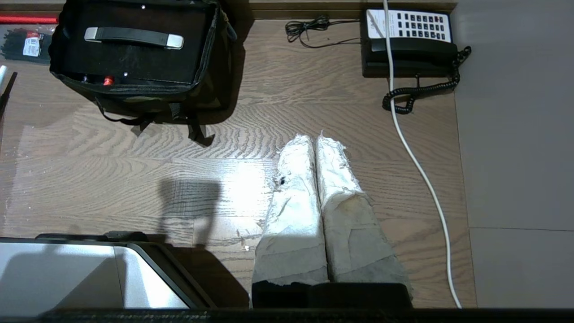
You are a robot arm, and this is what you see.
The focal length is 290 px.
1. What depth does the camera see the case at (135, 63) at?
56.4 centimetres.
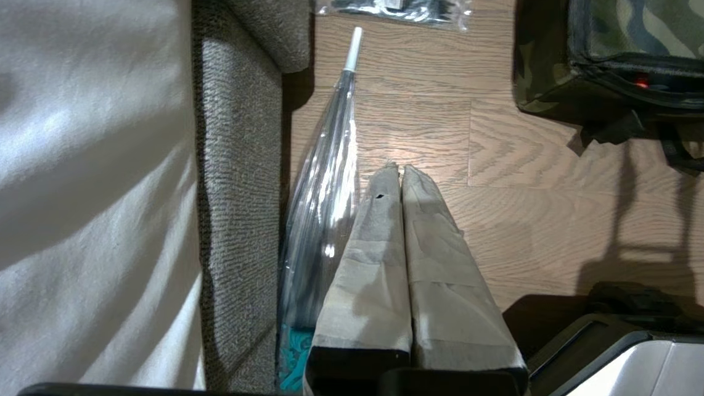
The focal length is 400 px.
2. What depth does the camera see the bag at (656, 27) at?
43.5 centimetres.
